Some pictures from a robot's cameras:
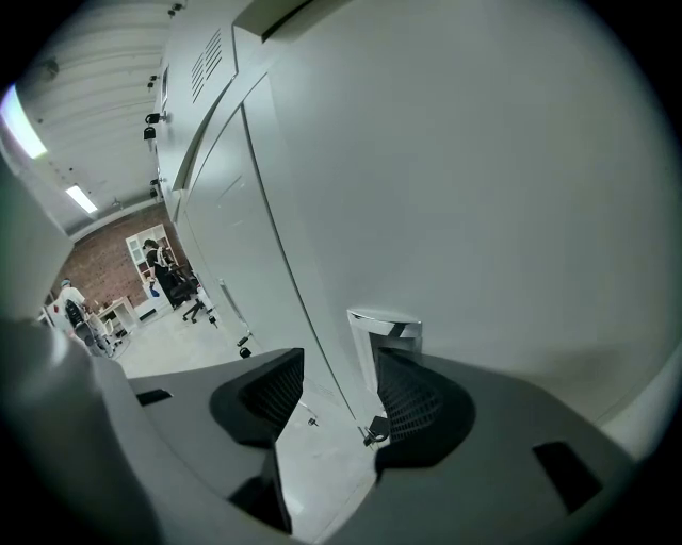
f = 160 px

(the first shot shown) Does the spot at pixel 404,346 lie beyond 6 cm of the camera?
Yep

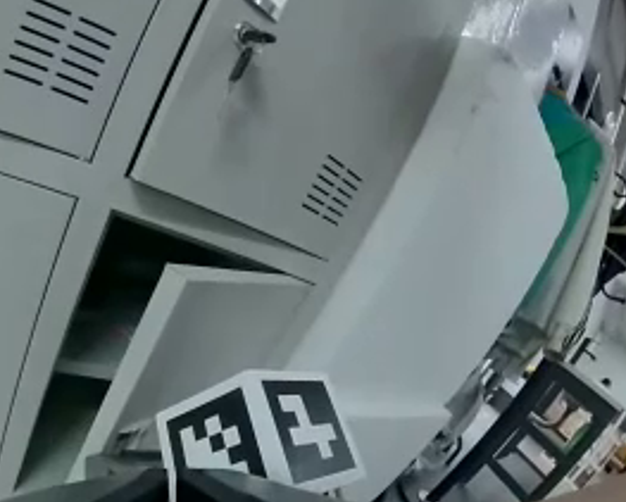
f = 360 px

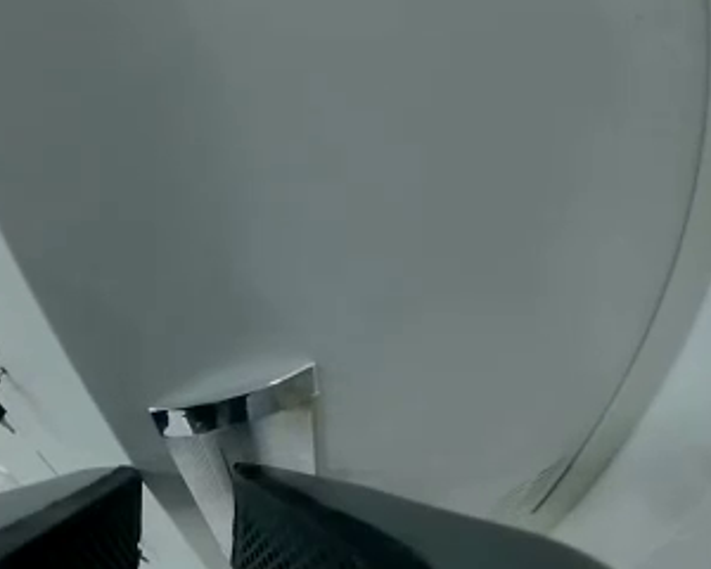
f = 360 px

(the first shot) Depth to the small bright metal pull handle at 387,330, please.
Depth: 8.3 cm.

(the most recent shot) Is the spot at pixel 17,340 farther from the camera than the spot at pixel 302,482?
Yep

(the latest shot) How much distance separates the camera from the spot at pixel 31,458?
Roughly 33.6 cm from the viewpoint.

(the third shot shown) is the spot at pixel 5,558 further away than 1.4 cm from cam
Yep

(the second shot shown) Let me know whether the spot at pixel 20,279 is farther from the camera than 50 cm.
Nope

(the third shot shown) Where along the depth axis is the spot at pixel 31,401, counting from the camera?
Somewhere near 25.4 cm.

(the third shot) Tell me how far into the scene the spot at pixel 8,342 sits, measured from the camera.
Approximately 20.8 cm.

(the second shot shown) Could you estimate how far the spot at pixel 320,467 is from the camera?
I'd estimate 15.8 cm.

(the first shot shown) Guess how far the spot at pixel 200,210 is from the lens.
17.5 cm from the camera.

